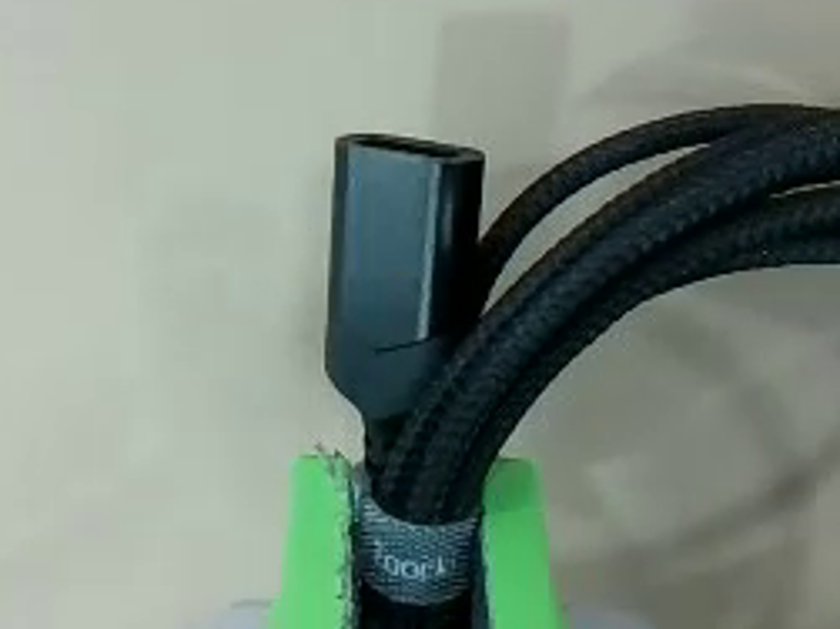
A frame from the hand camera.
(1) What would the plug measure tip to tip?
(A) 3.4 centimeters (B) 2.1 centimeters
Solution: (A)
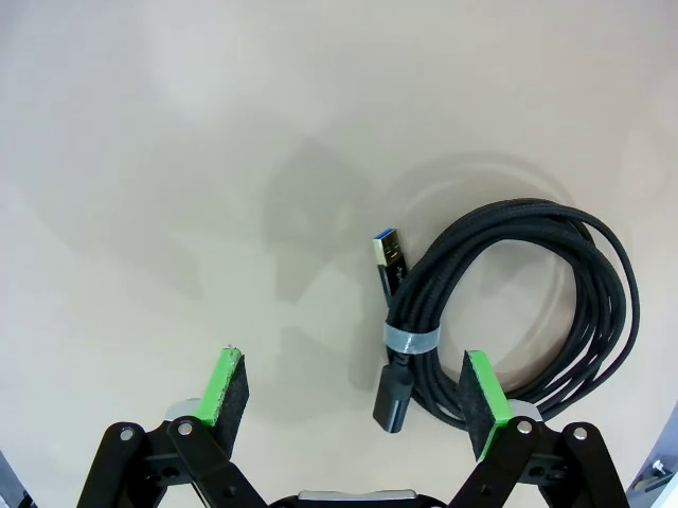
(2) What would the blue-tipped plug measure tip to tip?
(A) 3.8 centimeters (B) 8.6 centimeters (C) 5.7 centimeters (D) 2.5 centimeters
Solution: (D)
